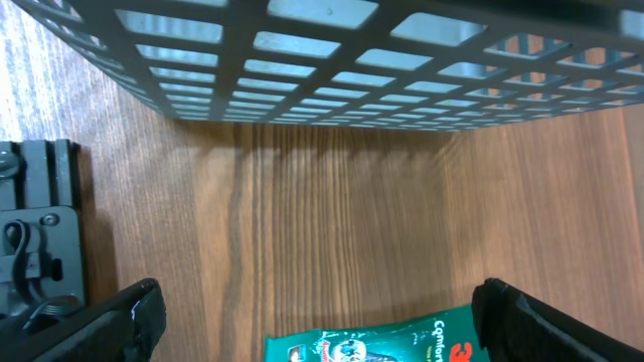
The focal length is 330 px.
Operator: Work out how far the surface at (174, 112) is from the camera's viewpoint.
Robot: I'd estimate 22.0 cm.
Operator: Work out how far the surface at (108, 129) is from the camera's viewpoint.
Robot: I'd estimate 27.0 cm.
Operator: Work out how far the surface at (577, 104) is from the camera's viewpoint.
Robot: I'd estimate 20.2 cm.
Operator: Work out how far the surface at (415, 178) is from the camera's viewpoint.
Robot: I'd estimate 37.3 cm.
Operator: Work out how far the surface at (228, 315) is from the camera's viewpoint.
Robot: I'd estimate 29.2 cm.
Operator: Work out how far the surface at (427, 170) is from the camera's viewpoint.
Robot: I'd estimate 38.0 cm.
